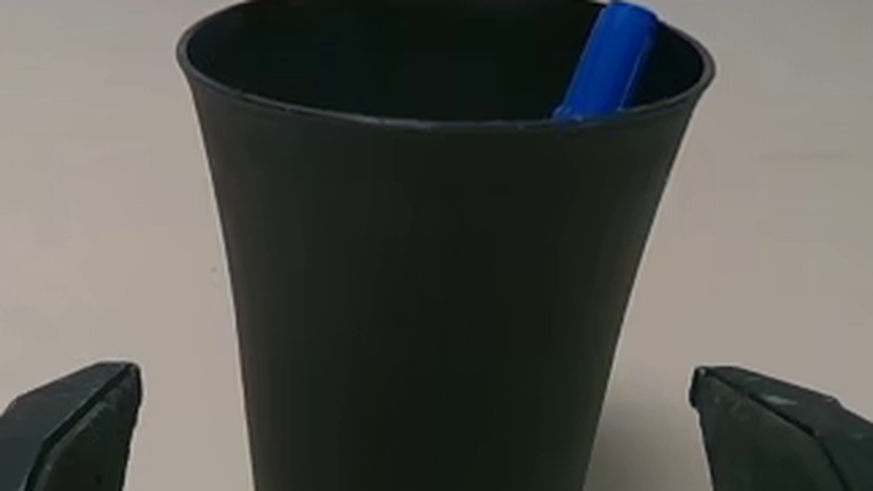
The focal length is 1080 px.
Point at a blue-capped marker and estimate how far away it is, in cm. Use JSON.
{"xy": [611, 61], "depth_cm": 18.1}
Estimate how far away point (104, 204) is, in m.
0.40
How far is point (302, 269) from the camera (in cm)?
15.7
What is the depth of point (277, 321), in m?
0.17
